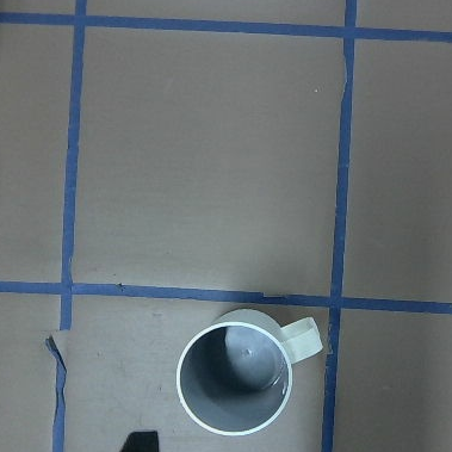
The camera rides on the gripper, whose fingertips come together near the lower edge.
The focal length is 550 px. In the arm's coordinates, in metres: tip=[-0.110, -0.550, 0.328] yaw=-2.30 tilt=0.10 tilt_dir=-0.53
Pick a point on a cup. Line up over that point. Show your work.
Cup: at (234, 366)
Where the gripper would land: (303, 308)
Offset right in the image ≈ -0.062 m
Offset up in the image ≈ -0.052 m
Image right, in the arm's axes = (cos(yaw), sin(yaw)) = (cos(-2.30), sin(-2.30)) = (-0.666, -0.746)
Image up, in the arm's axes = (-sin(yaw), cos(yaw)) = (0.746, -0.666)
Move = offset right * image right + offset up * image up = -0.062 * (-0.666, -0.746) + (-0.052) * (0.746, -0.666) = (0.003, 0.081) m
Goal = tip + move = (-0.110, -0.550) + (0.003, 0.081) = (-0.107, -0.469) m
Distance to move = sqrt(0.003^2 + 0.081^2) = 0.081 m
Lined up before moving (within 0.02 m)? 0.081 >= 0.02, so no
